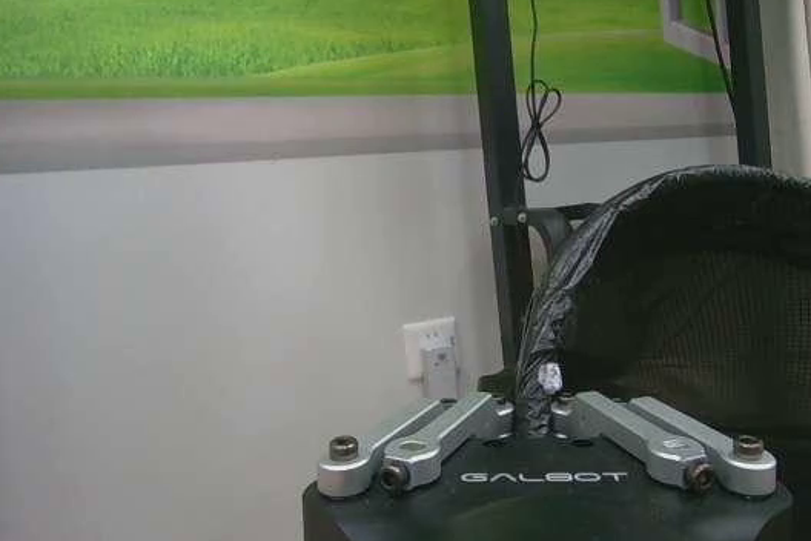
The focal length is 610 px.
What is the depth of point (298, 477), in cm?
83.7
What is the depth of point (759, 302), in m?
0.281
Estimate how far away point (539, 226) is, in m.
0.734
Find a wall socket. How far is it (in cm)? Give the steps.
Position in the image: (427, 341)
Edge pixels: (406, 360), (457, 356)
Span in the image = √((457 − 406)² + (360 − 356)²) = 51 px
True span ≈ 7.7 cm
Distance from the camera = focal length × true span / span in the image = 610 × 7.7 / 51 = 92.1 cm
